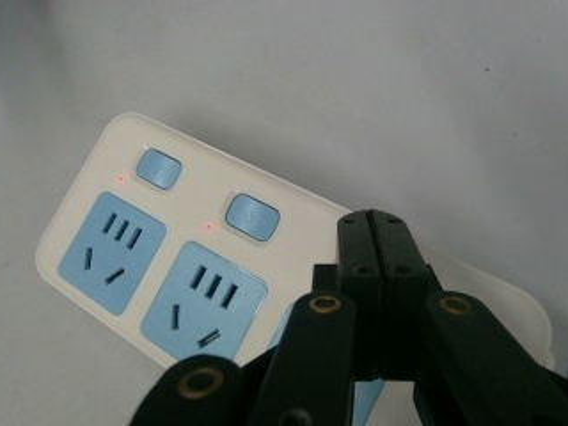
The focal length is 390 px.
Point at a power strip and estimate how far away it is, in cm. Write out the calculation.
Position in the image: (185, 242)
Edges: (134, 343), (240, 160)
Size in the image = sqrt((240 - 134)**2 + (343 - 160)**2) = 211 px
Physical size ~ 6.9 cm
Depth = focal length * physical size / size in the image = 390 * 6.9 / 211 = 12.8 cm
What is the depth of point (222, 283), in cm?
12.2
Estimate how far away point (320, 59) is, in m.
0.17
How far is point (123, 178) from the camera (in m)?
0.14
